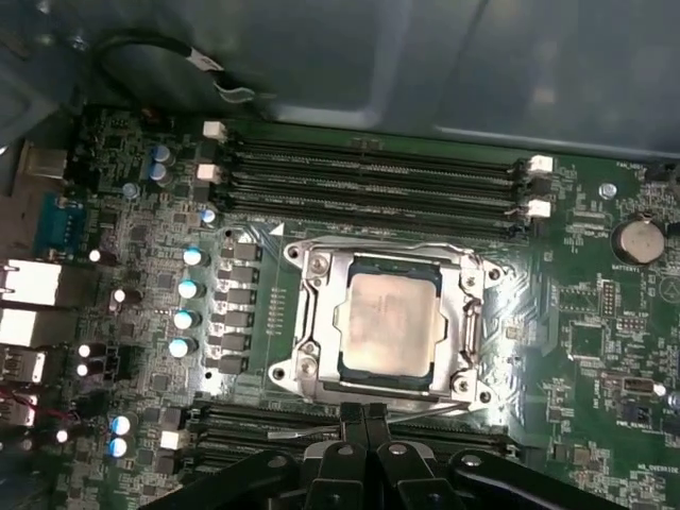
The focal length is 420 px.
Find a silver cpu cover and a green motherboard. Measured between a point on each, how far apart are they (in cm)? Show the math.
Silver cpu cover: pixel (372, 328), depth ≈ 18.6 cm
Green motherboard: pixel (579, 356), depth ≈ 19.2 cm
Difference across the image ≈ 9.7 cm
Depth difference = 19.2 - 18.6 = 0.6 cm
Total distance = √(difference across the image² + depth difference²) = √(9.7² + 0.6²) = 9.7 cm
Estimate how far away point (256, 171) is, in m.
0.199
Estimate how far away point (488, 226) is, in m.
0.196
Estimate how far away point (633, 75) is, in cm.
14.3
